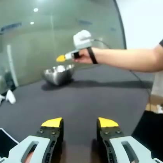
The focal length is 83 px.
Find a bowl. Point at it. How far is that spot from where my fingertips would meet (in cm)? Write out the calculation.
Where the fingertips would meet: pixel (78, 111), depth ≈ 12.4 cm
Bowl: pixel (57, 74), depth ≈ 37.8 cm
Forward = object depth − fingertip depth = 37.8 − 12.4 = 25.4 cm
Right of the fingertips ≈ -10.4 cm
Down from the fingertips ≈ -7.6 cm
Total distance = √(forward² + right² + down²) = √(25.4² + (-10.4)² + (-7.6)²) = 28.5 cm
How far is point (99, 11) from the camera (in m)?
0.872
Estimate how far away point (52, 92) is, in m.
0.389
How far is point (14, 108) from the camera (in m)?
0.262
